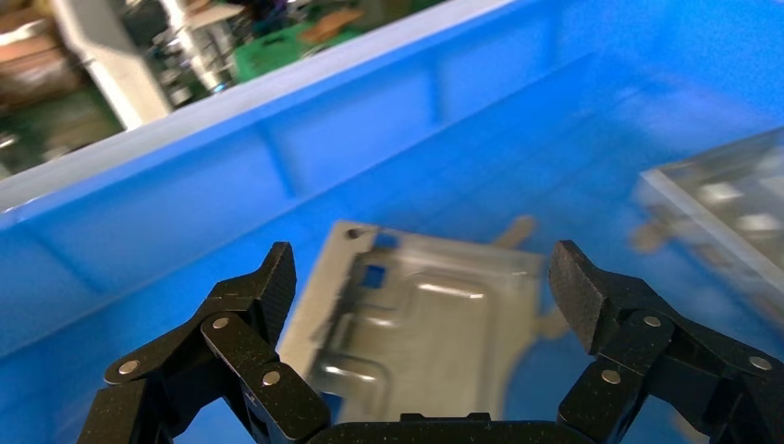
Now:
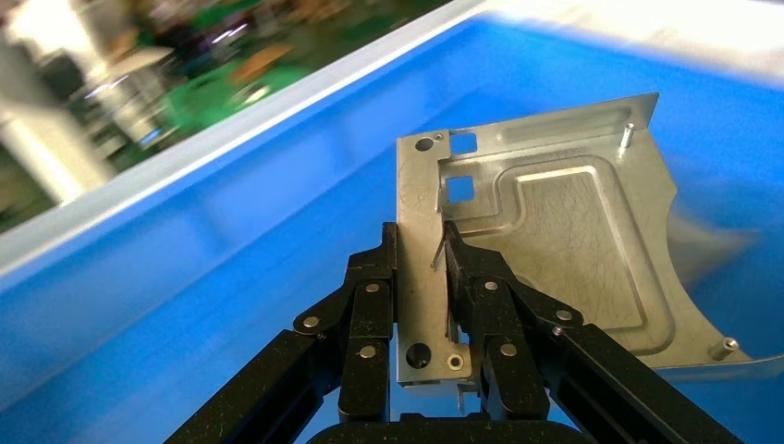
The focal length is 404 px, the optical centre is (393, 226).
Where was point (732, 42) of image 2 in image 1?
out of view
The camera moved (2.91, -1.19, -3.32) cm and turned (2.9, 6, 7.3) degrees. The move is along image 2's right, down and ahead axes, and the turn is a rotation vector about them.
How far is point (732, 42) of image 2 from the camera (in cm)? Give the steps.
Same point in image 1: out of view, so can't triangulate
Depth ≈ 45.4 cm
